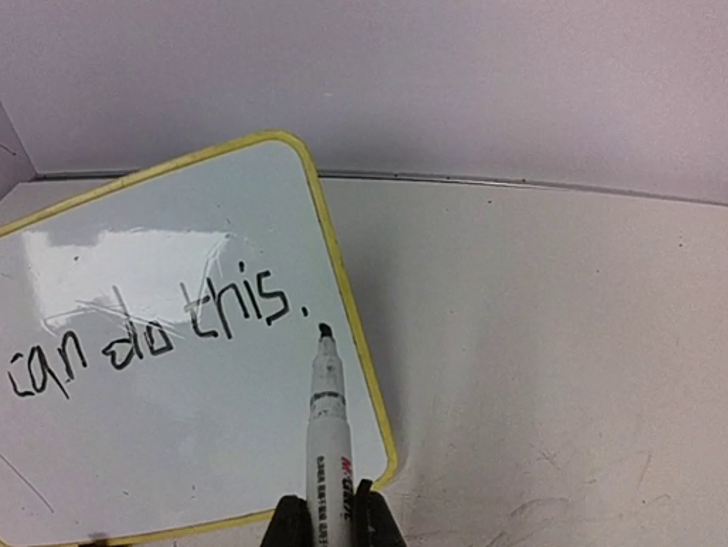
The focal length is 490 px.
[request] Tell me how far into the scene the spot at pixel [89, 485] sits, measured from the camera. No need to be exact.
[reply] 24 centimetres
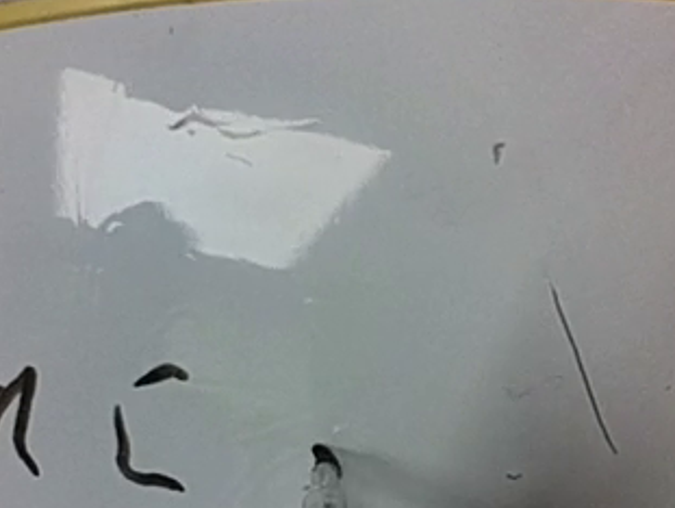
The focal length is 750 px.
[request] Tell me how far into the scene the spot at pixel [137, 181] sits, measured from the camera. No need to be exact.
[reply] 13 centimetres
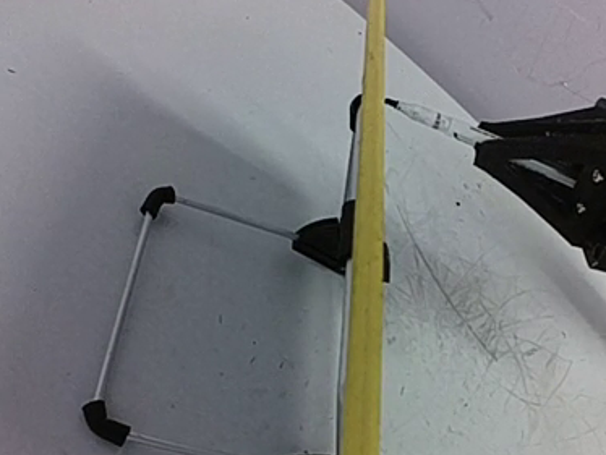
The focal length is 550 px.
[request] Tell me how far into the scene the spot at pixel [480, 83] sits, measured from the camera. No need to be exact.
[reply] 67 centimetres
